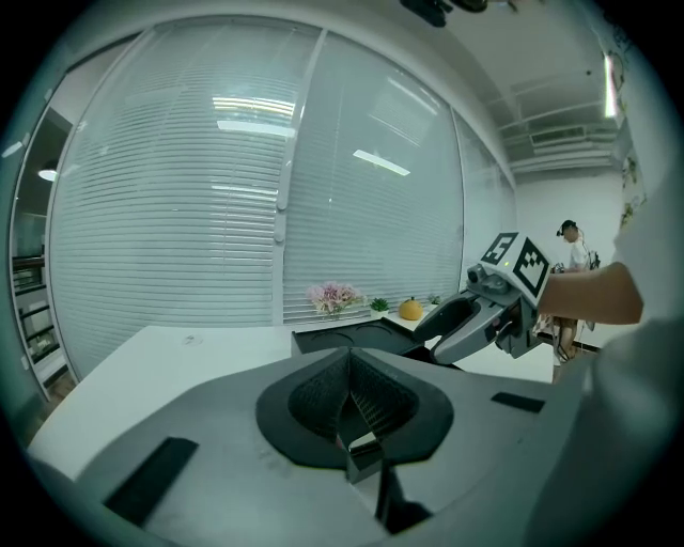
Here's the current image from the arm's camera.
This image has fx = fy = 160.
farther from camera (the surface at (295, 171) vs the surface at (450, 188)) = the surface at (450, 188)
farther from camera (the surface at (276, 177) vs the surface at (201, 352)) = the surface at (276, 177)
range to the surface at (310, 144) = 19 inches
